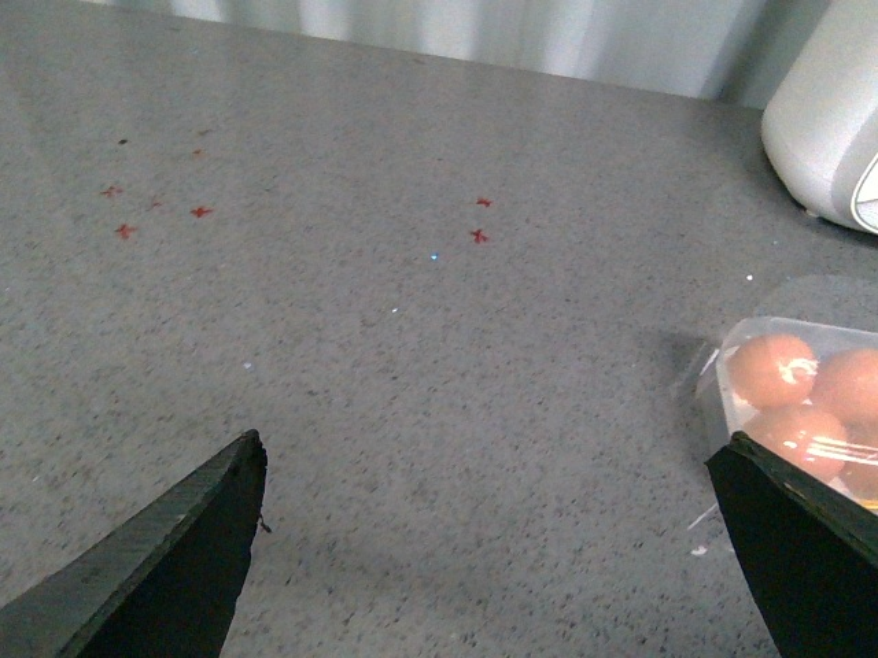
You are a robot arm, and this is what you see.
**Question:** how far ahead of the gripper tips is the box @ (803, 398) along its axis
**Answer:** 149 mm

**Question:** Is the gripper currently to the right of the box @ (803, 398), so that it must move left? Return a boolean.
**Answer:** False

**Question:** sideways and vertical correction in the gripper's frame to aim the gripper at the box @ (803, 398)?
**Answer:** Right 180 mm and down 98 mm

